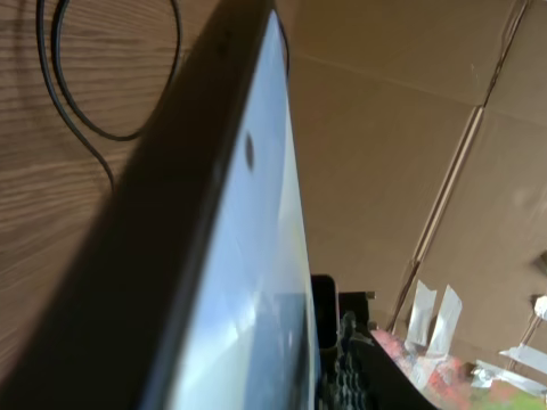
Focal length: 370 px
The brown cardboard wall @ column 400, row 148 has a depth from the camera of eighty-one centimetres.
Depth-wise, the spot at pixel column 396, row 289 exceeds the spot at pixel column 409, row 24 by fourteen centimetres.
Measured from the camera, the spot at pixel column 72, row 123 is thirty-six centimetres away.
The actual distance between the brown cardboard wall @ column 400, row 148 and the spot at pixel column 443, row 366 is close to fifty-seven centimetres.
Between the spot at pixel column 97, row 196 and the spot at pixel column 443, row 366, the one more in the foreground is the spot at pixel column 97, row 196.
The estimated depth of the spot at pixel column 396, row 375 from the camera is six centimetres.
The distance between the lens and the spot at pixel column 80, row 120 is thirty-seven centimetres.
